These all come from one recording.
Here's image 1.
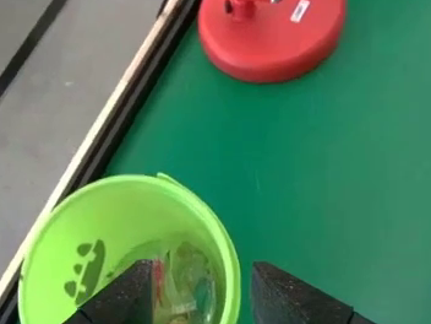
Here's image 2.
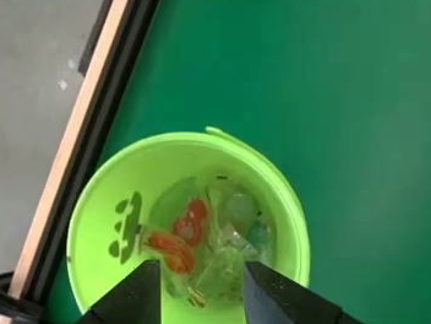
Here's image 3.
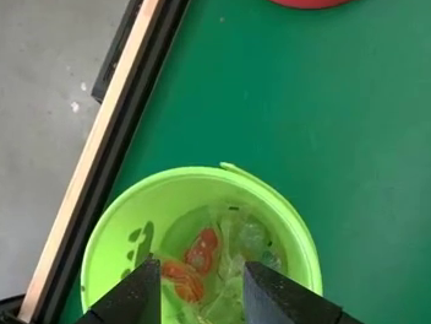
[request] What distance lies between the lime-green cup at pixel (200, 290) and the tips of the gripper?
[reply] 22.6 cm.
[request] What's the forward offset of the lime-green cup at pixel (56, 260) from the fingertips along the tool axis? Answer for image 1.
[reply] 17.7 cm.
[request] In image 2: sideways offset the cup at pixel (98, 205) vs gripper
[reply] 5.7 cm left.
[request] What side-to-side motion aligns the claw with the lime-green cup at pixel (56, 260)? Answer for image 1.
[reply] 9.6 cm left.
